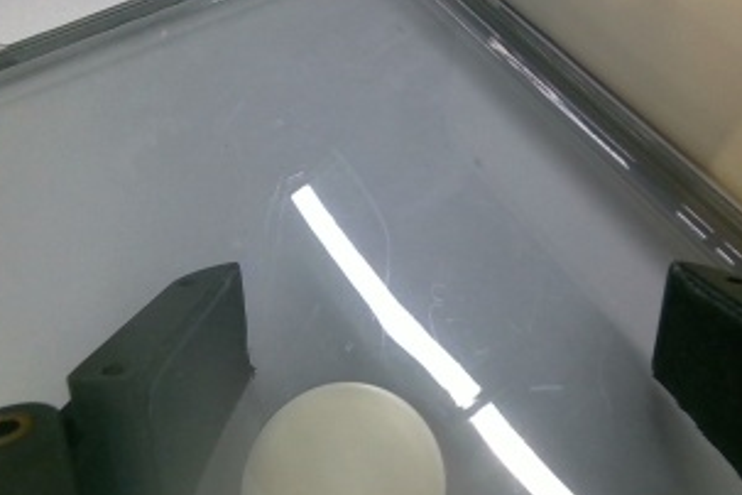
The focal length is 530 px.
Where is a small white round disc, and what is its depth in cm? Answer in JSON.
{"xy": [344, 481], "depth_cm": 9.5}
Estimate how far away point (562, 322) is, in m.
0.112
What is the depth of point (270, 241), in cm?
12.3
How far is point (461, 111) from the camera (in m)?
0.141
